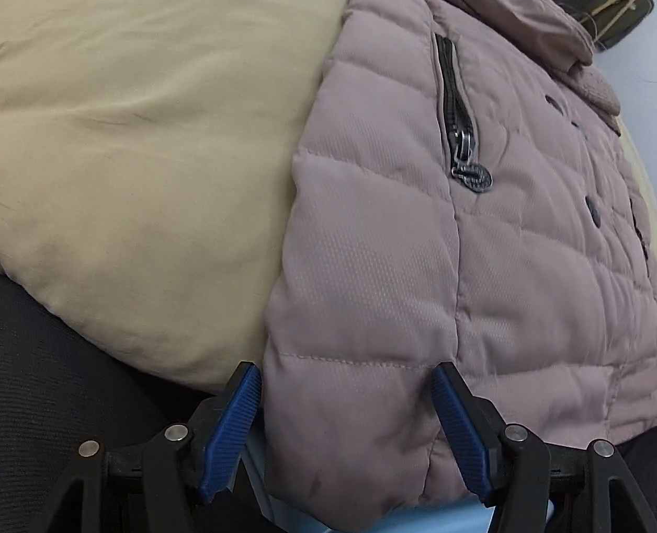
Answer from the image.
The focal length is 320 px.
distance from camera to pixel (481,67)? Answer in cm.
About 19.0 cm.

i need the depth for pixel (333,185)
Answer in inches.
About 5.0 in.

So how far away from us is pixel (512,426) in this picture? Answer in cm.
About 6.8 cm.

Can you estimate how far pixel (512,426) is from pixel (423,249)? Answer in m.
About 0.080 m.

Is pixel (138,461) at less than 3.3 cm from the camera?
No.

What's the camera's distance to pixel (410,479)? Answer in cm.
About 10.9 cm.

